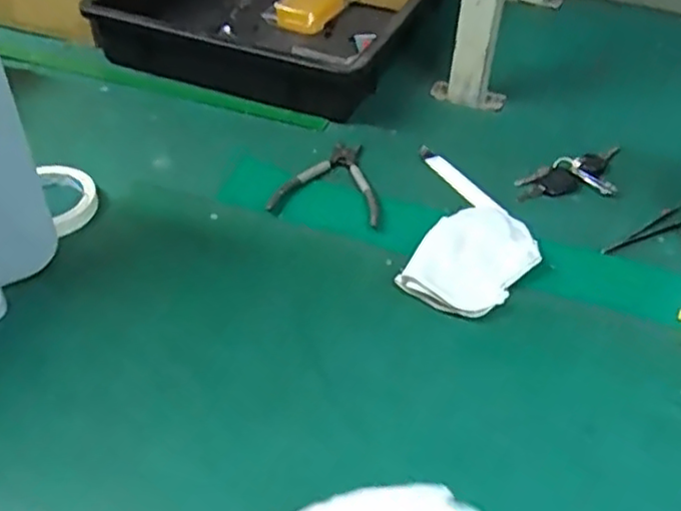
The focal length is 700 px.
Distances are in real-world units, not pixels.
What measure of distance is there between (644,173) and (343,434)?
0.461 m

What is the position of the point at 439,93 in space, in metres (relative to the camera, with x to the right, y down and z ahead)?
(0.120, -0.198, 0.849)

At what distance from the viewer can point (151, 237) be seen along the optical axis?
2.047ft

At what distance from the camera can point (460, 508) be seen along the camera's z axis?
0.360 metres

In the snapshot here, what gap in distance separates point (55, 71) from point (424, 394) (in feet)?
2.045

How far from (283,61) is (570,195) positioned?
0.340 m

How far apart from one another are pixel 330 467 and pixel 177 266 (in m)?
0.222

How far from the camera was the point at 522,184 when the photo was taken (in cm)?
72.2

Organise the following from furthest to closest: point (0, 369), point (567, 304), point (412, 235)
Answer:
1. point (412, 235)
2. point (567, 304)
3. point (0, 369)

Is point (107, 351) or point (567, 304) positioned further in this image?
point (567, 304)

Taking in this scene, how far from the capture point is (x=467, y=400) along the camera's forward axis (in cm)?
51.9

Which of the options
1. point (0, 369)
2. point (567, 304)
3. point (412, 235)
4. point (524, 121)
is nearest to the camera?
point (0, 369)

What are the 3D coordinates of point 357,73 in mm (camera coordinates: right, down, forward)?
(18, -200, 763)

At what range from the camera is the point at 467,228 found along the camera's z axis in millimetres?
626

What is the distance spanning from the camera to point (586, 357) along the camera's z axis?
0.546 m

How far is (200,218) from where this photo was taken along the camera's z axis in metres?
0.653

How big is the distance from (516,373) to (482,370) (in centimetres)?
2.6

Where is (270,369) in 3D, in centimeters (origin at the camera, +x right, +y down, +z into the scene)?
(-5.2, 8.5, 52.1)

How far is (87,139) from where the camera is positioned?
74.6cm

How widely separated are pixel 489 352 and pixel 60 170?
1.429ft

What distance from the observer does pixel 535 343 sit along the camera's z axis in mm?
556

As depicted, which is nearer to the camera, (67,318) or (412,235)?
(67,318)

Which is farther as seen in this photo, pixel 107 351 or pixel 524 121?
pixel 524 121
